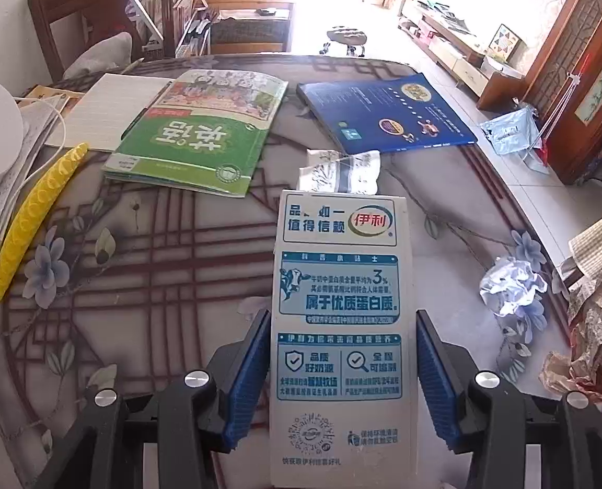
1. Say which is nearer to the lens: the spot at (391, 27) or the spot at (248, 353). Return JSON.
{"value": "spot at (248, 353)"}
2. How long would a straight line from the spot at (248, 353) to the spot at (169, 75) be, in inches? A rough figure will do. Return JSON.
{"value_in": 21}
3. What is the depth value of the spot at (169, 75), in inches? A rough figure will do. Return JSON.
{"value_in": 19}
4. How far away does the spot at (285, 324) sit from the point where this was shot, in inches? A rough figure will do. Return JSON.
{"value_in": 4}
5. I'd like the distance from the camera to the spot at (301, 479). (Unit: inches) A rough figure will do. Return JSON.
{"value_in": 3}
